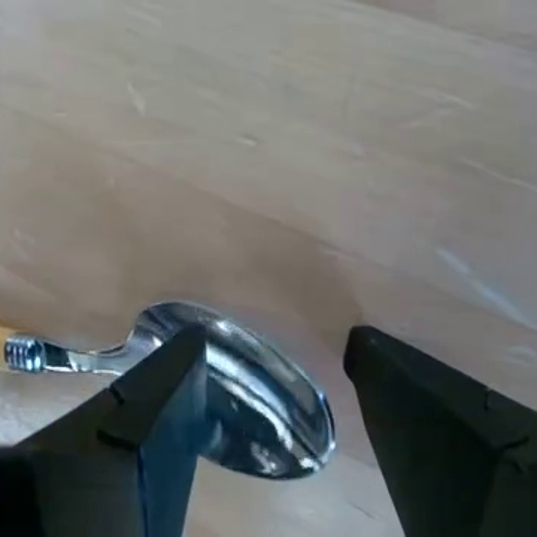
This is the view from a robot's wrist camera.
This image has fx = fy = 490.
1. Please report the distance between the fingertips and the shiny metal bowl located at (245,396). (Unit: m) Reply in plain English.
Distance from the claw tips to the shiny metal bowl located at (245,396) is estimated at 0.015 meters.
